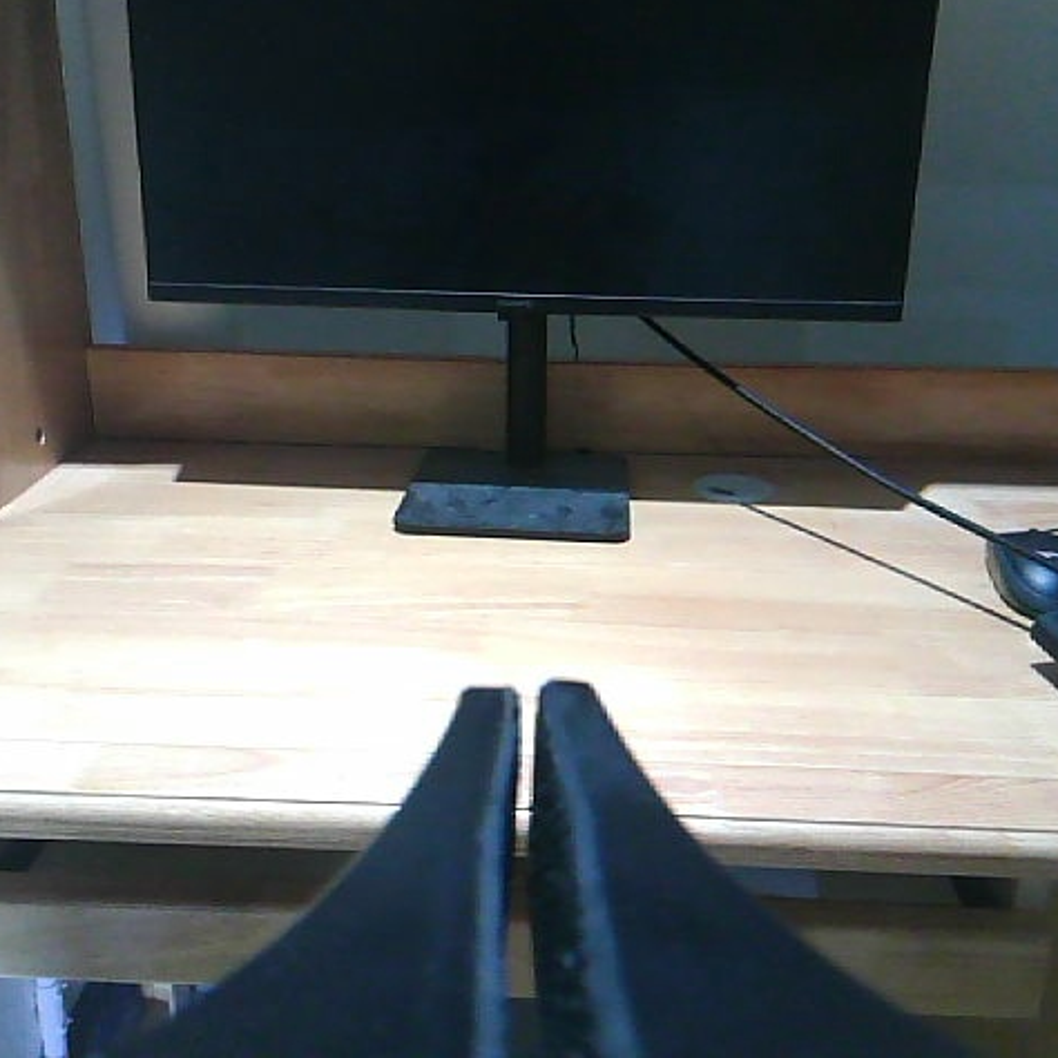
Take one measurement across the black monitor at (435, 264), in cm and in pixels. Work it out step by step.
True span ≈ 52.8 cm
Edges: (148, 264), (907, 264)
Apparent span = 907 − 148 = 759 px
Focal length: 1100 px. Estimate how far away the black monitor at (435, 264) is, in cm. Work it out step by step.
Distance from the camera = focal length × true span ÷ apparent span = 1100 × 52.8 ÷ 759 = 76.5 cm
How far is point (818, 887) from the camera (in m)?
0.53
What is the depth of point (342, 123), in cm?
75.2
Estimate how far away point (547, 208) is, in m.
0.77
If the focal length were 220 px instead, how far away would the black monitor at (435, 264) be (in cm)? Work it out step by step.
Distance from the camera = focal length × true span ÷ apparent span = 220 × 52.8 ÷ 759 = 15.3 cm
